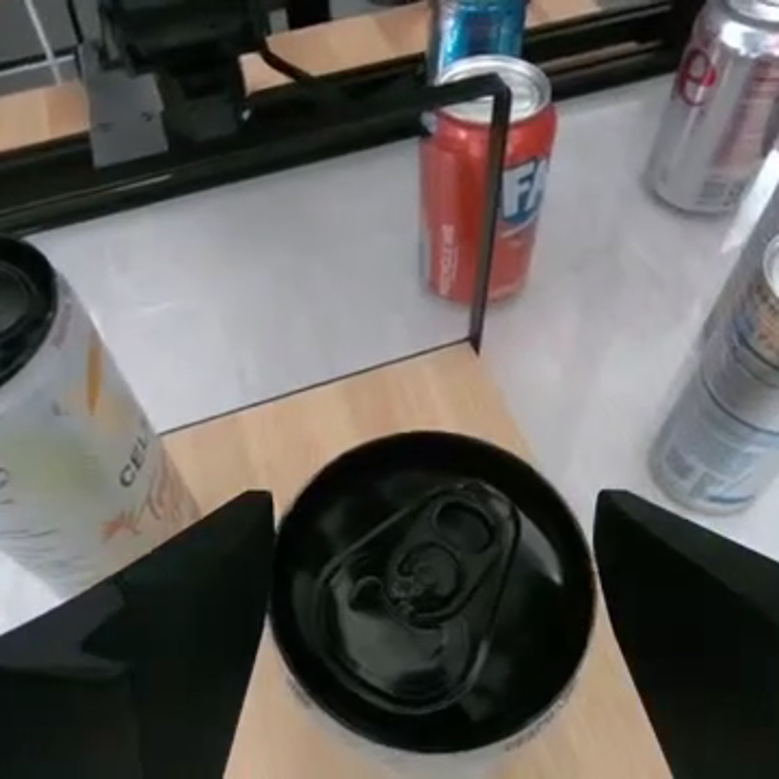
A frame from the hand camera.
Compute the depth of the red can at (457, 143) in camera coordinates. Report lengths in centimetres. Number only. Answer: 32.5
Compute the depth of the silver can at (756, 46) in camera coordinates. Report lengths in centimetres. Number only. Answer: 35.7
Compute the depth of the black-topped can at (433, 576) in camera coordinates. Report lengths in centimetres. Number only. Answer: 11.5
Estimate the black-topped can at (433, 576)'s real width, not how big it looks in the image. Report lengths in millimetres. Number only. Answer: 54
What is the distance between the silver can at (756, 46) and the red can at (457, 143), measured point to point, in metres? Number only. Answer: 0.174
